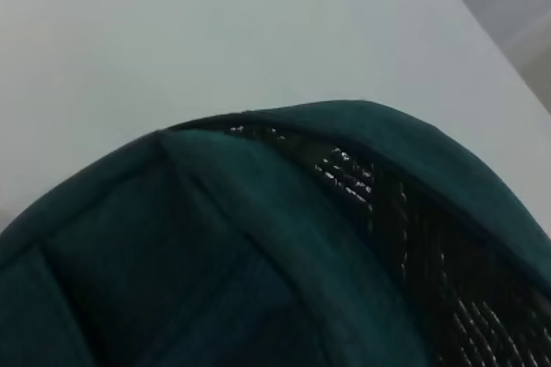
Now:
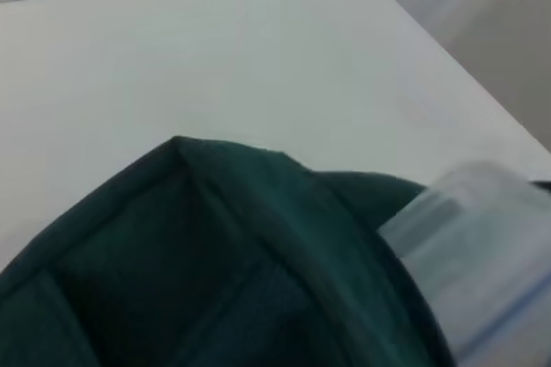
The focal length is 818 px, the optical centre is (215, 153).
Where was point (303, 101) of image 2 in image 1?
[381, 94]
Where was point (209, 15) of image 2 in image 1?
[305, 1]
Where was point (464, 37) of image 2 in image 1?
[528, 70]
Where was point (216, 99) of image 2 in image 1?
[304, 77]
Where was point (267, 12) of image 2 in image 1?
[357, 8]
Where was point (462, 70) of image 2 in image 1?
[531, 93]
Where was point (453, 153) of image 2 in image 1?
[513, 165]
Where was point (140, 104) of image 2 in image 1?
[239, 69]
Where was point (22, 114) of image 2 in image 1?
[140, 59]
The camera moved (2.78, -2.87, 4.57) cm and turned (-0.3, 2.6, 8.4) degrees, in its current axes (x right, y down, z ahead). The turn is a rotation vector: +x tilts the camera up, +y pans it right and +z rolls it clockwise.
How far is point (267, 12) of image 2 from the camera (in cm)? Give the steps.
Match in image 1: (357, 8)
Lens distortion: small
Without the rotation = (357, 8) rotated by (0.3, -2.6, -8.4) degrees = (296, -12)
Shift in x = 296 - 267 = 29 px
Pixels from centre = 296 - 215 = 81 px
Depth = (focal length * move right - pixels from centre * move ahead) / shift = (818 * 2.78 - 81 * 4.57) / 29 = (2274.04 - 370.17) / 29 = 1903.87 / 29 = 65.7 cm
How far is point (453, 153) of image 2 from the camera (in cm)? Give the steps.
Match in image 1: (513, 165)
Lens distortion: small
Without the rotation = (513, 165) rotated by (0.3, -2.6, -8.4) degrees = (470, 120)
Shift in y = 120 - 153 = -33 px
Pixels from centre = 120 - 153 = -33 px
Depth = (focal length * move down - pixels from centre * move ahead) / shift = (818 * (-2.87) - (-33) * 4.57) / (-33) = (-2347.66 - (-150.81)) / (-33) = -2196.85 / (-33) = 66.6 cm
